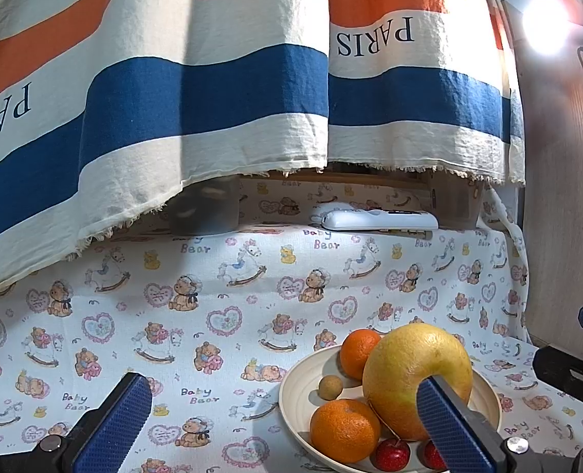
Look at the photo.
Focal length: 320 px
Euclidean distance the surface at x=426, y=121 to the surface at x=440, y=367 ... 247 millimeters.
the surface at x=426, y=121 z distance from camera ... 302 millimeters.
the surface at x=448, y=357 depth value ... 189 millimeters.
